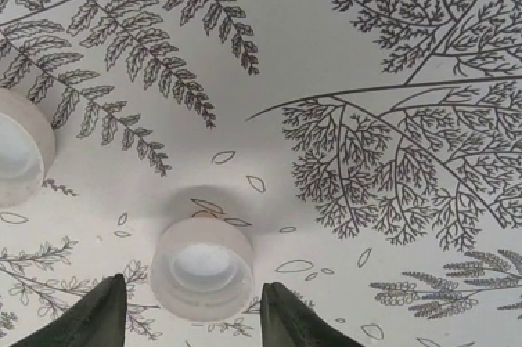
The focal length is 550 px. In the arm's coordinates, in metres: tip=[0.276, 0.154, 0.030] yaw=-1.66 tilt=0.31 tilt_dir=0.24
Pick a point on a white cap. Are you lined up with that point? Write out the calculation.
White cap: at (202, 266)
Where the gripper would land: (198, 253)
Offset right in the picture ≈ 0.002 m
Offset up in the picture ≈ -0.006 m
Picture right, in the arm's axes = (cos(yaw), sin(yaw)) = (cos(-1.66), sin(-1.66)) = (-0.089, -0.996)
Picture up, in the arm's axes = (-sin(yaw), cos(yaw)) = (0.996, -0.089)
Move = offset right · picture right + offset up · picture up = 0.002 · (-0.089, -0.996) + (-0.006) · (0.996, -0.089) = (-0.006, -0.001) m
Goal = tip + move = (0.276, 0.154) + (-0.006, -0.001) = (0.270, 0.153) m
Length of the move = √((-0.006)² + (-0.001)²) = 0.006 m
Lined up (within 0.02 m)? 0.006 < 0.02, so yes
